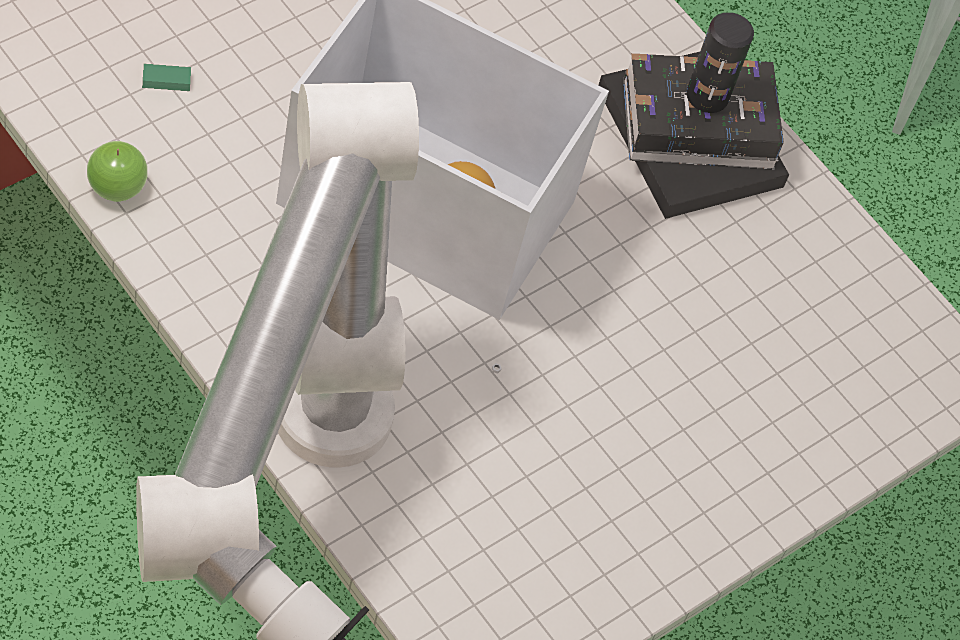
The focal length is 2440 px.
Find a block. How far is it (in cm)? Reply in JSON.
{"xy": [166, 77], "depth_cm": 293.8}
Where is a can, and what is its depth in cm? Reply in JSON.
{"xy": [719, 62], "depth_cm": 286.3}
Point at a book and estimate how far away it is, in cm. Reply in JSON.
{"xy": [693, 127], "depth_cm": 293.2}
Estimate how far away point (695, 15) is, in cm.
400.7
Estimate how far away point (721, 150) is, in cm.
295.0
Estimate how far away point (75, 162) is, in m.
2.87
